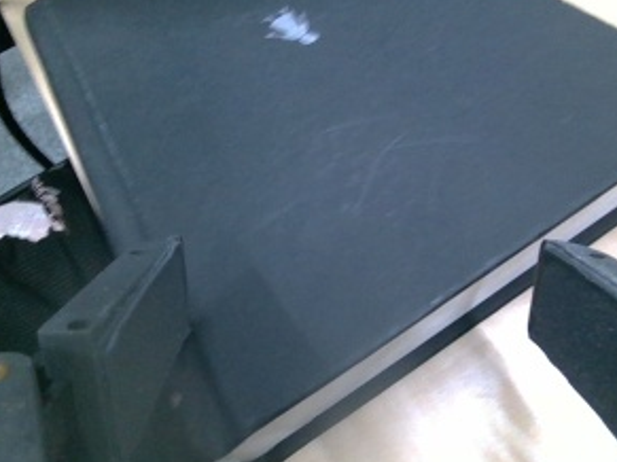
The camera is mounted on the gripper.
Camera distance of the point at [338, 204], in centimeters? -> around 11.7 centimeters
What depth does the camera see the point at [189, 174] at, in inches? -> around 5.3 inches
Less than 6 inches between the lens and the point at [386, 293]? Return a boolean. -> true
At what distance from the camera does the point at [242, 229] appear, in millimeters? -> around 120 millimeters
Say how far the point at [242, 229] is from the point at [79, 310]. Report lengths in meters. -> around 0.058 meters
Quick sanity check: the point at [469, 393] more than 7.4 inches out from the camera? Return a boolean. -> false
